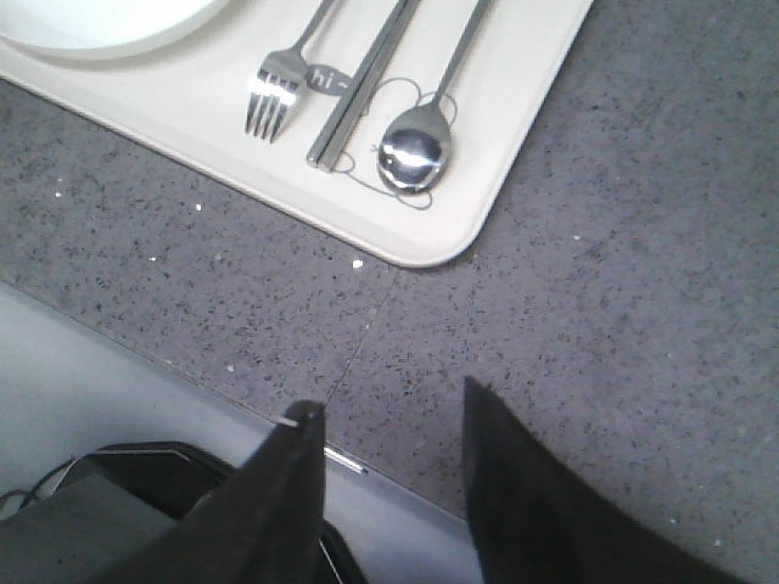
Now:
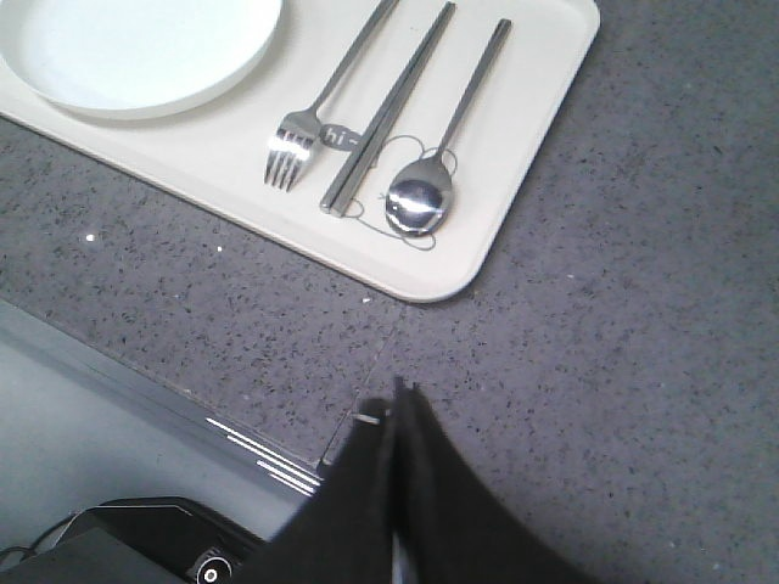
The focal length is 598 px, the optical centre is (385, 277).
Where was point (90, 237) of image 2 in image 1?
[58, 194]
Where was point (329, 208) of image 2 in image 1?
[316, 162]
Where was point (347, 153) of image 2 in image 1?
[336, 99]
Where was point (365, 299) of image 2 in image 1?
[356, 264]
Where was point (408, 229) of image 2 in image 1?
[403, 185]
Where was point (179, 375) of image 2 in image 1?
[159, 345]
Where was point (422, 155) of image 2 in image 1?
[419, 100]
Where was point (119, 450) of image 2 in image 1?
[116, 392]
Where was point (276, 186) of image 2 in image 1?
[259, 137]
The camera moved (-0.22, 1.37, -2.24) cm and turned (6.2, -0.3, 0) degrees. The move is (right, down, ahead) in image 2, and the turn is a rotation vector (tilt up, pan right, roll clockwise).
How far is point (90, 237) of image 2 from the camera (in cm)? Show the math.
Same point in image 1: (58, 194)
Lens distortion: small
With the camera's turn undone = (58, 194) rotated by (-6.2, 0.3, 0) degrees = (65, 259)
Parallax in x = 65 - 90 = -25 px
Pixels from centre = 65 - 385 = -320 px
Depth = (focal length · move right - pixels from centre · move ahead) / parallax = (598 · (-0.22) - (-320) · (-2.24)) / (-25) = (-131.56 - 716.8) / (-25) = -848.36 / (-25) = 33.9 cm
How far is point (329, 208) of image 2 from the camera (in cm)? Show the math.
Same point in image 1: (316, 162)
Lens distortion: small
With the camera's turn undone = (316, 162) rotated by (-6.2, 0.3, 0) degrees = (320, 228)
Parallax in y = 228 - 208 = 20 px
Pixels from centre = 228 - 277 = -49 px
Depth = (focal length · move down - pixels from centre · move ahead) / parallax = (598 · 1.37 - (-49) · (-2.24)) / 20 = (819.26 - 109.76) / 20 = 709.5 / 20 = 35.5 cm
